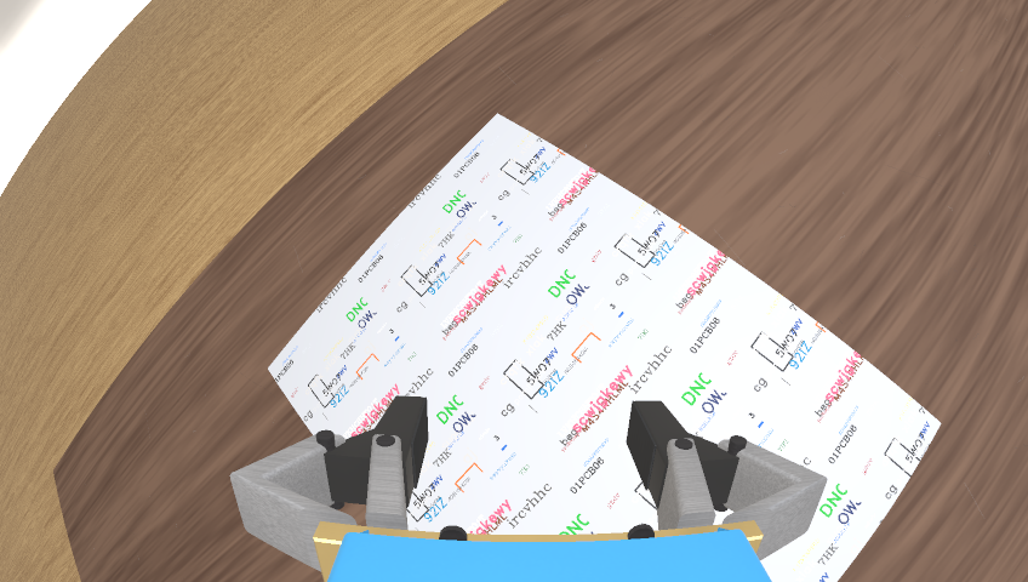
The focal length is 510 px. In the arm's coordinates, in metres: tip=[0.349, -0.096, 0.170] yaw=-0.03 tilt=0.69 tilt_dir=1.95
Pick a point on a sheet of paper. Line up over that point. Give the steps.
Sheet of paper: at (565, 347)
Spot straight below the gripper: (575, 441)
Gap right in the image ≈ -0.004 m
Gap up in the image ≈ 0.044 m
Image right, in the arm's axes = (cos(yaw), sin(yaw)) = (cos(-0.03), sin(-0.03)) = (1.000, -0.030)
Image up, in the arm's axes = (-sin(yaw), cos(yaw)) = (0.030, 1.000)
Move = gap right × image right + gap up × image up = -0.004 × (1.000, -0.030) + 0.044 × (0.030, 1.000) = (-0.003, 0.044) m
Goal = tip + move = (0.349, -0.096) + (-0.003, 0.044) = (0.346, -0.052) m
Length of the move = √((-0.003)² + 0.044²) = 0.044 m
Lined up before moving (within 0.02 m)? 0.044 ≥ 0.02, so no
